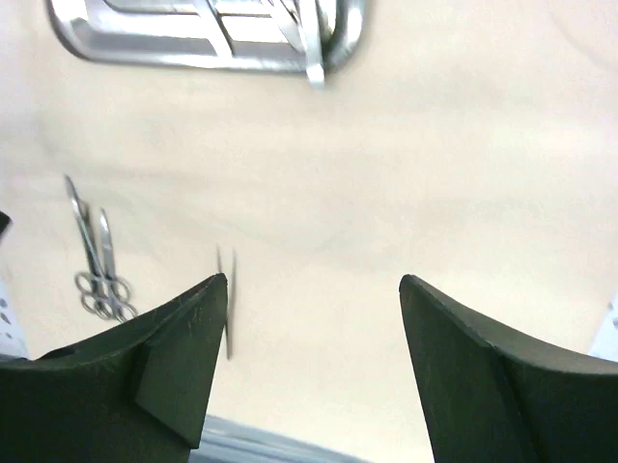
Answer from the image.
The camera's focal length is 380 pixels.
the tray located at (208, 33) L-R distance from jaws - 8 centimeters to the left.
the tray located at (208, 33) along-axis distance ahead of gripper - 21 centimeters.
